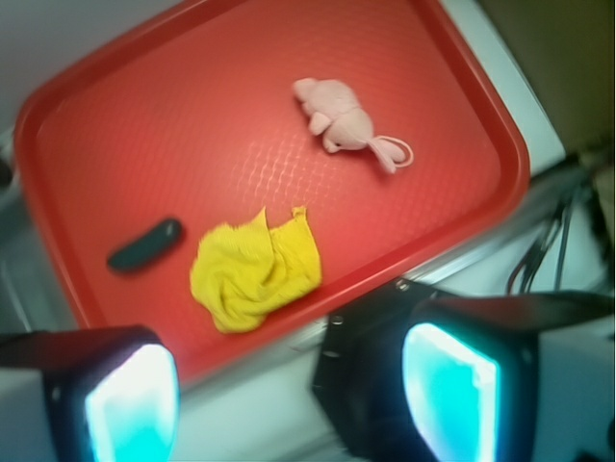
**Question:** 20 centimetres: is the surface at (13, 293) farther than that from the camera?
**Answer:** yes

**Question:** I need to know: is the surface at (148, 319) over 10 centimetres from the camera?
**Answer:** yes

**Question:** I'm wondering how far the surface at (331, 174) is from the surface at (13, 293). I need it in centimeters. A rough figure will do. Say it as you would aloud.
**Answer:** thirty-two centimetres

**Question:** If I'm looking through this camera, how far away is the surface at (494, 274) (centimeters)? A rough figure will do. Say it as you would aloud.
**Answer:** twenty-six centimetres

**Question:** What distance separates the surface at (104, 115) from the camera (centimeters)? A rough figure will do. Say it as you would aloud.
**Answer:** twenty-eight centimetres

